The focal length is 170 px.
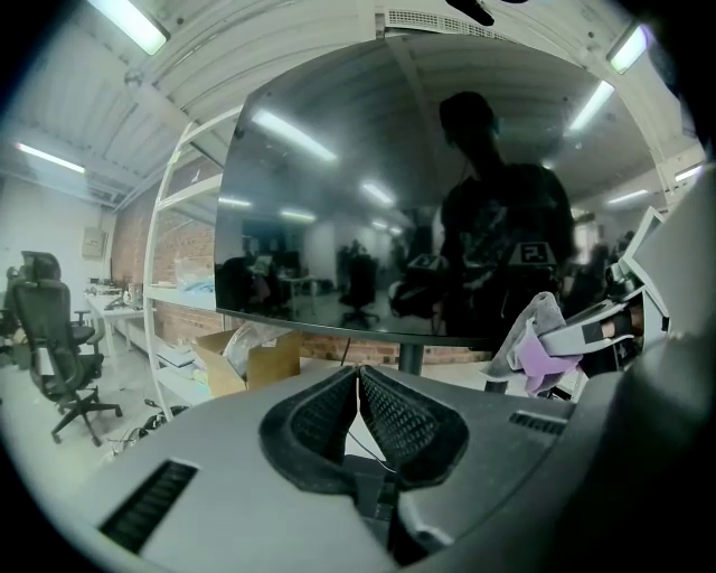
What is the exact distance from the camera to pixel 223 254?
1.191 ft

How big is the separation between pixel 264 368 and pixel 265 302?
368mm

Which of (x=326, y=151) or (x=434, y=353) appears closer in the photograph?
(x=326, y=151)

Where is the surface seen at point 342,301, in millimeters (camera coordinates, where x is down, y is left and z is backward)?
(32, 20, -272)

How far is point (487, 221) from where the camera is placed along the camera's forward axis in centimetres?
20.0

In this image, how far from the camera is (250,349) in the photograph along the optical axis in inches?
18.21

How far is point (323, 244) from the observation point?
0.28 m

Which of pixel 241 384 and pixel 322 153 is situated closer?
pixel 322 153

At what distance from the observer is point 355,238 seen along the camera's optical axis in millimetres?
261

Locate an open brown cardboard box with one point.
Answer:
(253, 362)

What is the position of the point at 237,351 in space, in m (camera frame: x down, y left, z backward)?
(0.226, 0.376, -0.454)

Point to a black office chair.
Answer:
(45, 335)

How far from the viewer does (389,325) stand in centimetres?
25.0

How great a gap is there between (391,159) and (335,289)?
0.23 meters

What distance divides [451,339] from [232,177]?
0.61 m

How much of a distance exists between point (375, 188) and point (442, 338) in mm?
254

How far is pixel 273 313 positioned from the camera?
12.53 inches

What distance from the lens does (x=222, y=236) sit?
0.36 metres

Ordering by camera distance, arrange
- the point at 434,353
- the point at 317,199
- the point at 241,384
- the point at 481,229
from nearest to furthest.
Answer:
the point at 481,229
the point at 317,199
the point at 241,384
the point at 434,353
